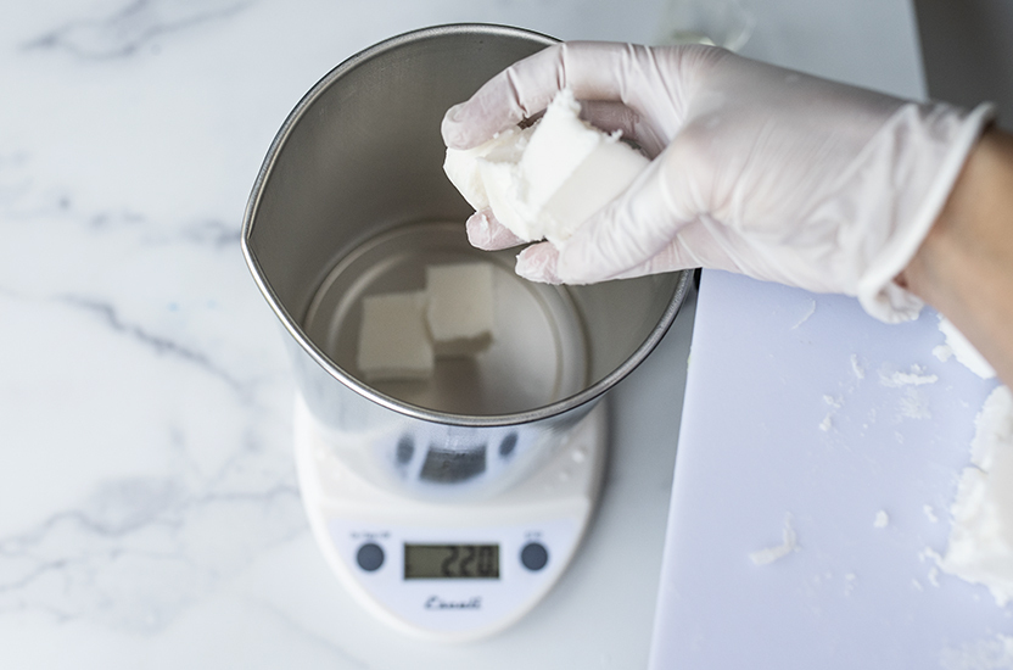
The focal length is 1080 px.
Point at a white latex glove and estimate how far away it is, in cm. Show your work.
Position in the image: (739, 169)
Edge pixels: (447, 126), (944, 199)
Span in pixels = √((944 − 447)² + (199 − 126)²) = 502 px
Real span ≈ 17.4 cm
Depth = focal length × real span / span in pixels = 1080 × 17.4 / 502 = 37.4 cm
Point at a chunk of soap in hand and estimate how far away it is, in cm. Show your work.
Position in the image: (546, 172)
Edge pixels: (455, 184), (645, 157)
Span in pixels = √((645 − 455)² + (184 − 157)²) = 192 px
Real span ≈ 7.1 cm
Depth = focal length × real span / span in pixels = 1080 × 7.1 / 192 = 39.9 cm
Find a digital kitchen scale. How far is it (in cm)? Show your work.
Position in the image: (448, 537)
Edge pixels: (317, 540), (585, 530)
Span in pixels = √((585 − 317)² + (540 − 530)²) = 268 px
Real span ≈ 12.1 cm
Depth = focal length × real span / span in pixels = 1080 × 12.1 / 268 = 48.8 cm
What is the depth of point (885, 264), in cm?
34.8
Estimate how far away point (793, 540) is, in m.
0.375
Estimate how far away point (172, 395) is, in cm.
51.4
